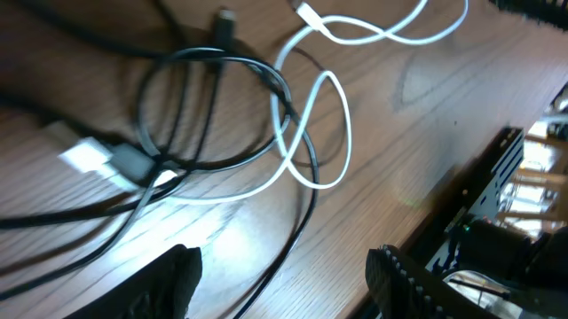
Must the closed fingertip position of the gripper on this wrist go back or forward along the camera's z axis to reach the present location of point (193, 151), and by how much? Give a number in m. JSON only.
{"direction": "forward", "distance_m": 0.075}

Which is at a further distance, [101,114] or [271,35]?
[271,35]

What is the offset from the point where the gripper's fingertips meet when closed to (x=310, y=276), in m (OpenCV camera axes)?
(0.022, 0.068, 0.158)

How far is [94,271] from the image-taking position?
0.503ft

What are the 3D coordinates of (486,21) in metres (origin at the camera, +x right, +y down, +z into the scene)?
(0.237, -0.164, 0.338)

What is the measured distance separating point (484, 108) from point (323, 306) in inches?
12.88

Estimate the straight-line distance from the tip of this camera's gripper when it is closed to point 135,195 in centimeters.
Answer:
10.4

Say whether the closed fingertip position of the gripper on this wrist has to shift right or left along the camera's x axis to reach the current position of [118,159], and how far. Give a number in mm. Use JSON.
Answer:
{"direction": "left", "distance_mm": 84}

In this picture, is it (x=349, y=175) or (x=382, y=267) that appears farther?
(x=349, y=175)

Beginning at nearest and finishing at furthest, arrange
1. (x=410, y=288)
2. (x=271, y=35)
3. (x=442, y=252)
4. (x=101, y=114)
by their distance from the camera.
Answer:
(x=410, y=288), (x=101, y=114), (x=271, y=35), (x=442, y=252)

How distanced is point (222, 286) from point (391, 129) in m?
0.202

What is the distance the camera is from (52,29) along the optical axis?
0.124 meters

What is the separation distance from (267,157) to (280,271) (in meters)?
0.096

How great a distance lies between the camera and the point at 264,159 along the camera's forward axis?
201 millimetres

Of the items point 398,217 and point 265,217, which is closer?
point 265,217

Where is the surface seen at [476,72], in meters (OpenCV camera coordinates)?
(0.231, -0.107, 0.348)

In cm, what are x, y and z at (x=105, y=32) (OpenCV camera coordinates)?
(-8.5, -6.0, 13.5)

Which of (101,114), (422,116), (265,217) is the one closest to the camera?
(101,114)

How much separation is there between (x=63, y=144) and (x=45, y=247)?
5.2 centimetres

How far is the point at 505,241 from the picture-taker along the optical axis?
30.3 centimetres

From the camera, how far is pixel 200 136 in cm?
17.1

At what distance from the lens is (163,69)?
0.500 feet

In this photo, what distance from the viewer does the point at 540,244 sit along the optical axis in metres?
0.281

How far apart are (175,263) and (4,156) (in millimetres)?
103

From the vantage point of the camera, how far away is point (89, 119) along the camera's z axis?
0.138m

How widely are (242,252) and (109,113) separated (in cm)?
12.4

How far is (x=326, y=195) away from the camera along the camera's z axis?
0.243 metres
